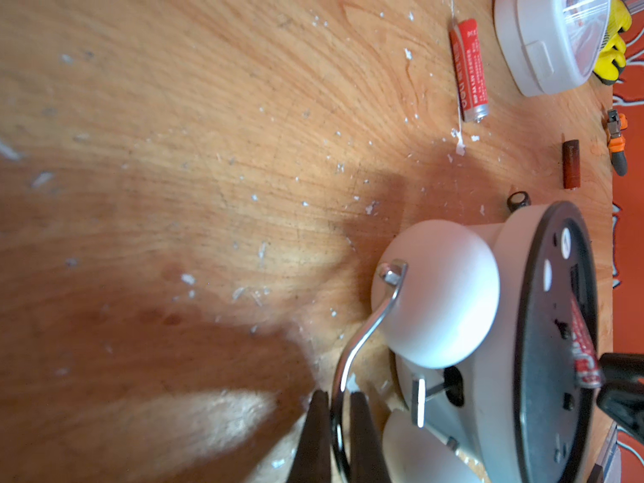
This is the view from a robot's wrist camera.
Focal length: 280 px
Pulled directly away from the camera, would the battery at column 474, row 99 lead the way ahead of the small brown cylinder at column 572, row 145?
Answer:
no
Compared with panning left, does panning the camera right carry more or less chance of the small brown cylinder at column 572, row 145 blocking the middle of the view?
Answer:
more
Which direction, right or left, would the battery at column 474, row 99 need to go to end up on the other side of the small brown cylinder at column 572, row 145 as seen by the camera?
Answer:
right
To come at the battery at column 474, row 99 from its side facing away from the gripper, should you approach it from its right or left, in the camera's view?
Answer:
right
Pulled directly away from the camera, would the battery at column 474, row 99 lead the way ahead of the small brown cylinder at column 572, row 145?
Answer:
no
